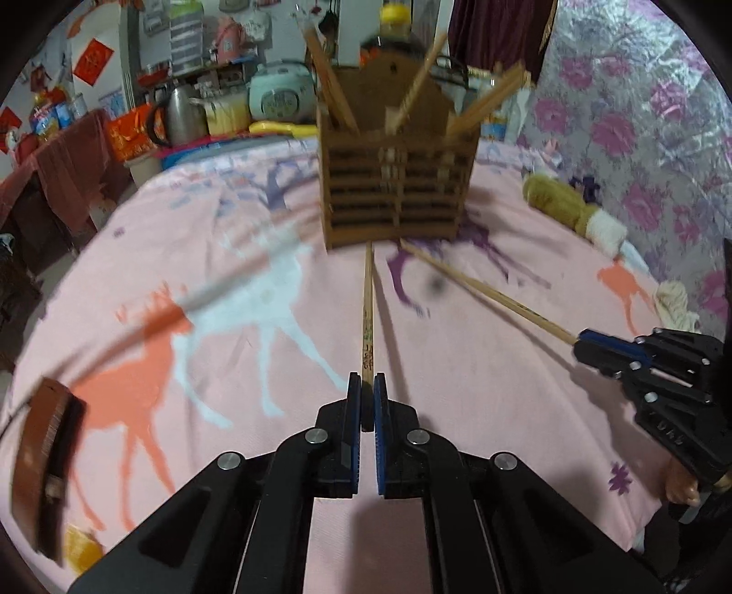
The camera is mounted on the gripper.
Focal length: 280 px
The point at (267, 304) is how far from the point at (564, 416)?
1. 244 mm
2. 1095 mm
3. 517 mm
1.
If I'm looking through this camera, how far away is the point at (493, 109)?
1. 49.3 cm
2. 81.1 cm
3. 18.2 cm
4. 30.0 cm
3.
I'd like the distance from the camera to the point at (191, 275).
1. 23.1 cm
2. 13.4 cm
1.
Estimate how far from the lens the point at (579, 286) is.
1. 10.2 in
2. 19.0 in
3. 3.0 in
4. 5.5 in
1.
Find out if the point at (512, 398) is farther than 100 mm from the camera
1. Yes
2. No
1.
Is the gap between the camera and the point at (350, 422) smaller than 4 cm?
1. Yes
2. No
2.
